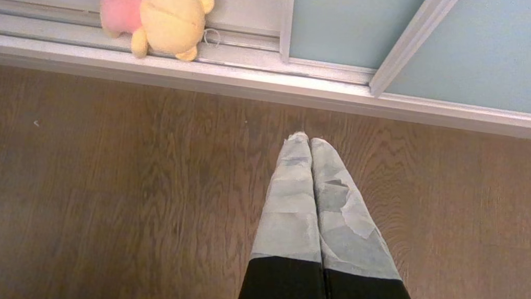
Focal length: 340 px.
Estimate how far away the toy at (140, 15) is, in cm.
53.4
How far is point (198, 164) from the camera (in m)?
0.60
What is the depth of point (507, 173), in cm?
61.3
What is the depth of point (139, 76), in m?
0.61
